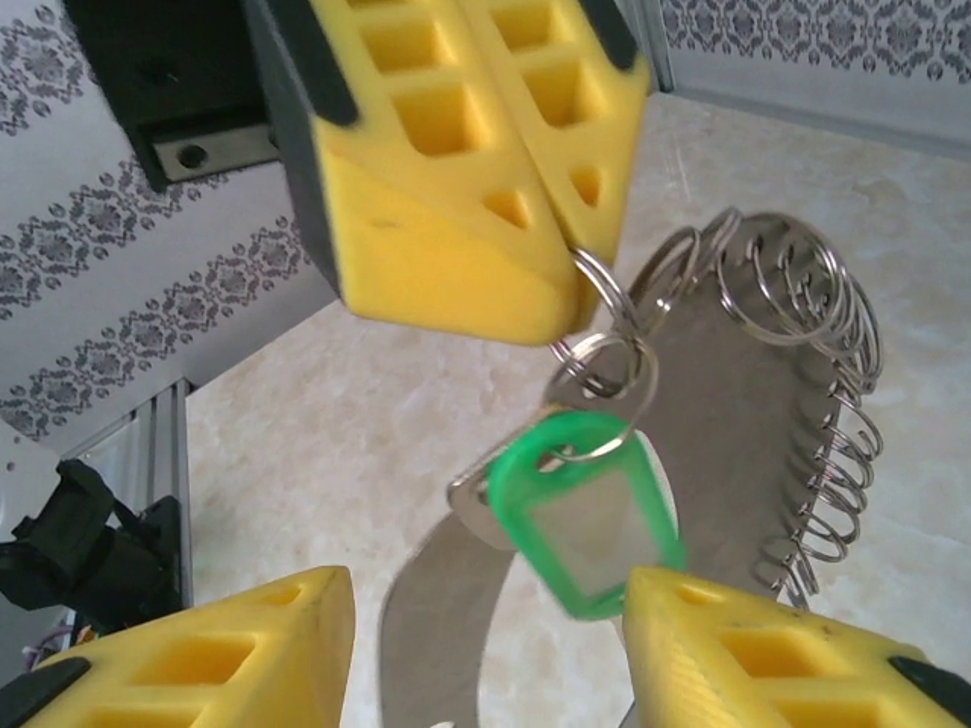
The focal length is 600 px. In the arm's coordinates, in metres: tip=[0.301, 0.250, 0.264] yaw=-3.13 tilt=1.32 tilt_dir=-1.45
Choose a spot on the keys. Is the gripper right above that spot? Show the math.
Keys: at (586, 522)
Spot straight below the gripper: below the image
Gap right in the image ≈ 0.018 m
Gap up in the image ≈ 0.004 m
Image right, in the arm's axes = (cos(yaw), sin(yaw)) = (cos(-3.13), sin(-3.13)) = (-1.000, -0.012)
Image up, in the arm's axes = (-sin(yaw), cos(yaw)) = (0.012, -1.000)
Move = gap right × image right + gap up × image up = 0.018 × (-1.000, -0.012) + 0.004 × (0.012, -1.000) = (-0.018, -0.004) m
Target = tip + move = (0.301, 0.250) + (-0.018, -0.004) = (0.283, 0.246) m
Length of the move = √((-0.018)² + (-0.004)²) = 0.018 m
Lined up (within 0.02 m)? 0.018 < 0.02, so yes
